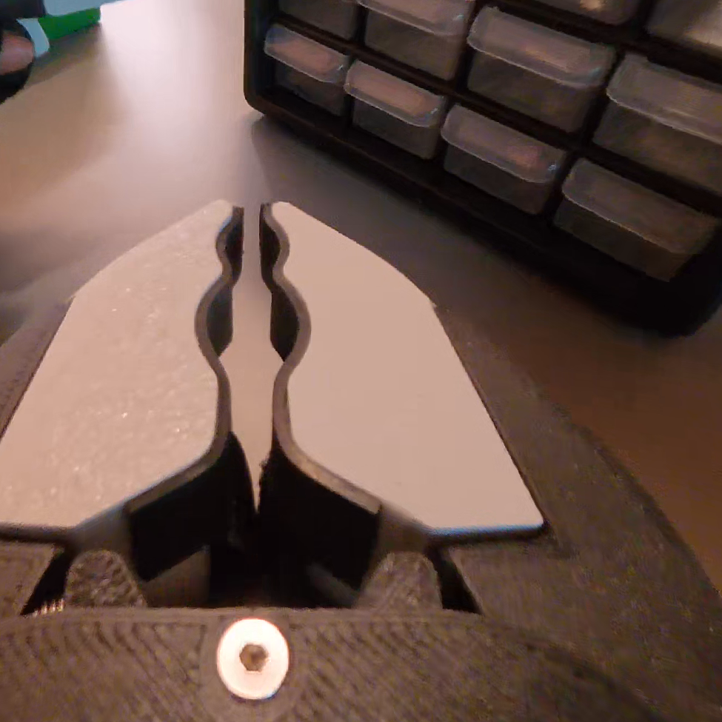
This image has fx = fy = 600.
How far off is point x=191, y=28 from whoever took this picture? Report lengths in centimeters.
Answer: Somewhere near 41.5 cm.
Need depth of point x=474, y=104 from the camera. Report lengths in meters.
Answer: Estimated at 0.270 m.
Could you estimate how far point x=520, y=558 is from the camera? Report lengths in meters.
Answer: About 0.071 m.
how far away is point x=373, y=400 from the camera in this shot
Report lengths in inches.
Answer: Point x=373, y=400 sits about 3.3 in away.
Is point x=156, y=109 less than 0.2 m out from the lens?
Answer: No.
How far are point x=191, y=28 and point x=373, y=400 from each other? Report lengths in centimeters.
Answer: They're about 44.5 cm apart.
